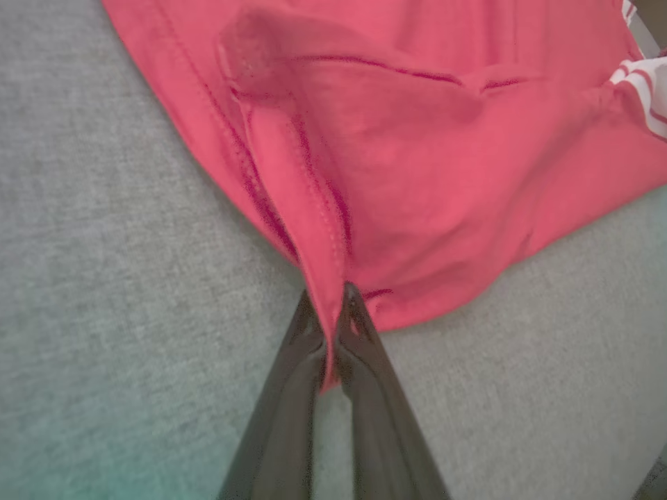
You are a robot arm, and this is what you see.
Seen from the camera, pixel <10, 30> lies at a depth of 9.2 cm.
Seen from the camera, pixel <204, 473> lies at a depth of 8.5 cm.
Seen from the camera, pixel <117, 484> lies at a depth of 7.6 cm.
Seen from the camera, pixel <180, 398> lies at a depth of 8.6 cm.
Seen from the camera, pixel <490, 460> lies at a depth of 12.8 cm.
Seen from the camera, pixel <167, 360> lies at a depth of 8.7 cm.
